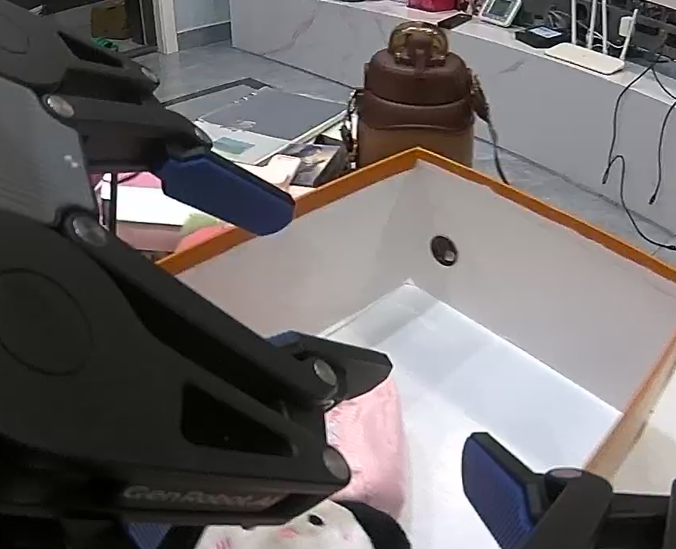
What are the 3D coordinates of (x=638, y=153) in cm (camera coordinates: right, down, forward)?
(70.7, -29.1, 124.7)

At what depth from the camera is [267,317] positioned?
35.5 cm

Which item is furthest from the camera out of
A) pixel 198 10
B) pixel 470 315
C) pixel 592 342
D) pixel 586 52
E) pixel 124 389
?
pixel 198 10

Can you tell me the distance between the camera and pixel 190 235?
409 millimetres

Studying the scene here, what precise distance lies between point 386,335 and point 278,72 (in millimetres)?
1936

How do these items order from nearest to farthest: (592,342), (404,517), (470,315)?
(404,517) → (592,342) → (470,315)

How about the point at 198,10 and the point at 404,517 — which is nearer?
the point at 404,517

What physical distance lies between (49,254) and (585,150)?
4.844 ft

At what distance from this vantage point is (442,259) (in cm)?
41.2

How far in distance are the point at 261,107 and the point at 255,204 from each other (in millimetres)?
588

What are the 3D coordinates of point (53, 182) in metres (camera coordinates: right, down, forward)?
(-0.050, -0.017, 0.096)

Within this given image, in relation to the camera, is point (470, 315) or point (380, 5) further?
point (380, 5)

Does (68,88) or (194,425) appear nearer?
(194,425)

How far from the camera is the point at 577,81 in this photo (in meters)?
1.30

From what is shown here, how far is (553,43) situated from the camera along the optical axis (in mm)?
1425

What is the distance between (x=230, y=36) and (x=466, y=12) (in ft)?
4.16

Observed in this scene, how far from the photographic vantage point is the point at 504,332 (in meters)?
0.40

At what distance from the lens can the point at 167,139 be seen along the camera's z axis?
156 mm

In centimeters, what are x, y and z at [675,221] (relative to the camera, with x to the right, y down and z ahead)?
(79.4, -13.2, 122.7)

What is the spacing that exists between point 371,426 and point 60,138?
225mm

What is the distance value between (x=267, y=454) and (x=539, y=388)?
299 millimetres

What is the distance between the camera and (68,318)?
0.254 feet

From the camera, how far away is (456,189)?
375mm
